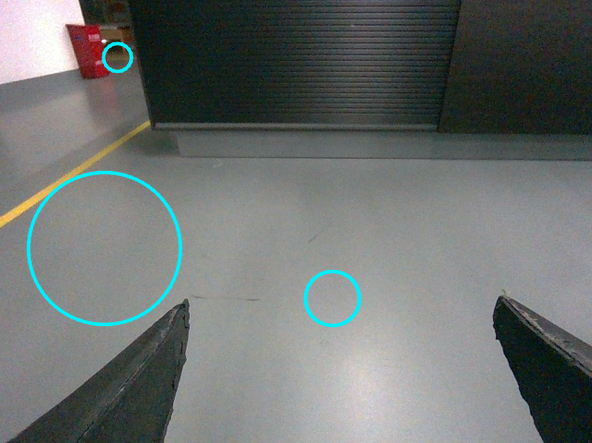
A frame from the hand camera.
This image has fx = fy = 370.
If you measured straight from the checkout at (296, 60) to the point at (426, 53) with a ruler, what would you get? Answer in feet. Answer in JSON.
{"value_ft": 1.8}
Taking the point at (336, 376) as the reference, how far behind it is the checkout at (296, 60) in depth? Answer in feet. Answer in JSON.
{"value_ft": 2.8}
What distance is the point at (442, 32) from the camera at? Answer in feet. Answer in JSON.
{"value_ft": 5.1}
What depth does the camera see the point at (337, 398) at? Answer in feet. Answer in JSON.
{"value_ft": 2.4}
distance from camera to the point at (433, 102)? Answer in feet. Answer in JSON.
{"value_ft": 5.5}
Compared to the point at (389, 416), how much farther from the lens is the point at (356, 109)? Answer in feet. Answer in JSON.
{"value_ft": 3.2}
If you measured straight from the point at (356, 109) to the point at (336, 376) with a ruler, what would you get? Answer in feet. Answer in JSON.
{"value_ft": 4.1}
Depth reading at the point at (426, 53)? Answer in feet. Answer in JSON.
{"value_ft": 5.2}
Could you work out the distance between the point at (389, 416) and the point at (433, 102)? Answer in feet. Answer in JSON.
{"value_ft": 4.7}
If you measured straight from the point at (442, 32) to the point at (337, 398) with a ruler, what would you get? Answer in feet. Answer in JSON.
{"value_ft": 5.0}
